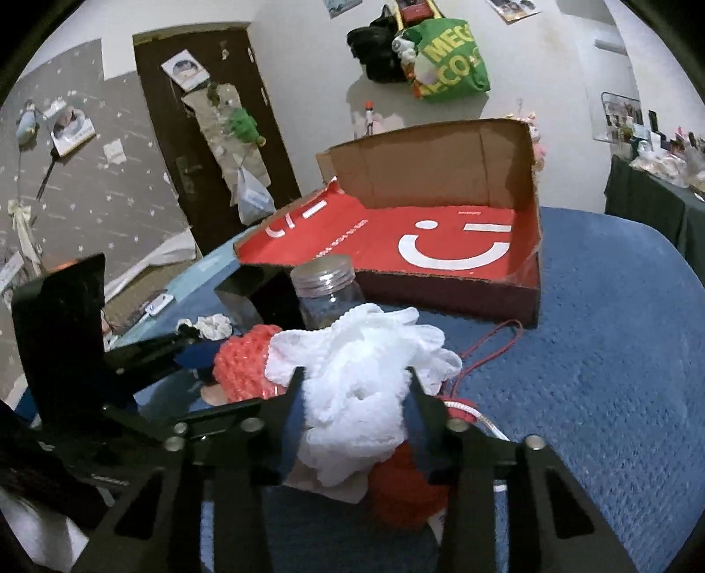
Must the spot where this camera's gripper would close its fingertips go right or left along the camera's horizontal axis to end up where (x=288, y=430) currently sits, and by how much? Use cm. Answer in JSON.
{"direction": "left", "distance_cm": 2.3}

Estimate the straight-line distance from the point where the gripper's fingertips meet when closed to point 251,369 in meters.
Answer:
0.057

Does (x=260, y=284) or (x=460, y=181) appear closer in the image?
(x=260, y=284)

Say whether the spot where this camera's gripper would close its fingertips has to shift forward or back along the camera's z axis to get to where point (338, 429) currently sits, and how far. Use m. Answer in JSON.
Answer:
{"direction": "back", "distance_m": 0.029}

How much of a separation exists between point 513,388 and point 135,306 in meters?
1.299

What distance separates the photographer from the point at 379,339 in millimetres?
120

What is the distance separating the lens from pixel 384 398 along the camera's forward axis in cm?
10.4

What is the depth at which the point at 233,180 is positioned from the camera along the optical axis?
1252 millimetres

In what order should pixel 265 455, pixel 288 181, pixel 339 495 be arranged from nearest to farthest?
pixel 265 455 < pixel 339 495 < pixel 288 181

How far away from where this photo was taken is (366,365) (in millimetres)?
111

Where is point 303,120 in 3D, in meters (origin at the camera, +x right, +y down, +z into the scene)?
(-0.299, -1.117, 1.329)

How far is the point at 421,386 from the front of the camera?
10.1 centimetres

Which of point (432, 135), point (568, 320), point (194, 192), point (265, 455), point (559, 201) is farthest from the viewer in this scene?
point (194, 192)

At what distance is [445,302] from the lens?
0.199 m

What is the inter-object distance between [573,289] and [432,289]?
13.8cm

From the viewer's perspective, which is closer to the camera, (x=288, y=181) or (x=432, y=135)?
(x=432, y=135)

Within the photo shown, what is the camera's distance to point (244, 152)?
1257 mm

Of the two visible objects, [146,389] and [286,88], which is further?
[286,88]

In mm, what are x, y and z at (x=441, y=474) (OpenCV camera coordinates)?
(26, 49, 65)

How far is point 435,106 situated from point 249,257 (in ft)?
3.744

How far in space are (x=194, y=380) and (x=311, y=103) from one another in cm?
160.1

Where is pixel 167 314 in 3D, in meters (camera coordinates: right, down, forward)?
(-0.324, 0.014, 0.391)

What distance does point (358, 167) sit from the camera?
44.2 centimetres

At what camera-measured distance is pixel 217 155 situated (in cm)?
113.1

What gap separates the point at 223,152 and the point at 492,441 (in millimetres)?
1572

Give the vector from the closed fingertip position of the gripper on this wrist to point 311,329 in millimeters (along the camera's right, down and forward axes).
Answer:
(-28, -22, 41)

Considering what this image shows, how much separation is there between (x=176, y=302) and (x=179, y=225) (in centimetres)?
89.9
